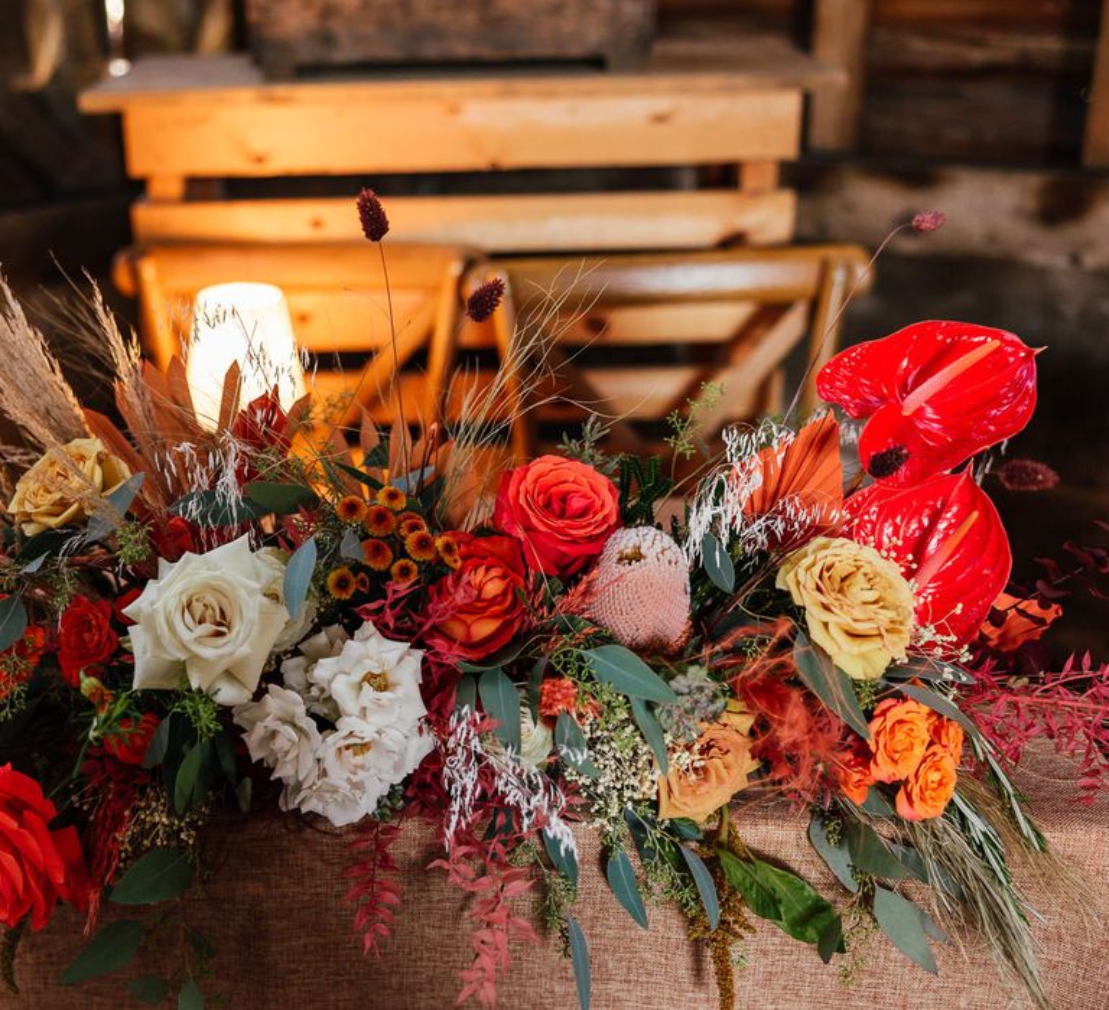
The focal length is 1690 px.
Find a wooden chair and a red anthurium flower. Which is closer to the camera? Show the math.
Wooden chair: at (672, 332), depth ≈ 219.5 cm
Red anthurium flower: at (932, 397), depth ≈ 116.5 cm
Depths: 116.5 < 219.5
Closer to the camera: red anthurium flower
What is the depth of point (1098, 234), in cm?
232.7
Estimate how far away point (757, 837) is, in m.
1.181
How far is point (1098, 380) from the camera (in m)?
2.382
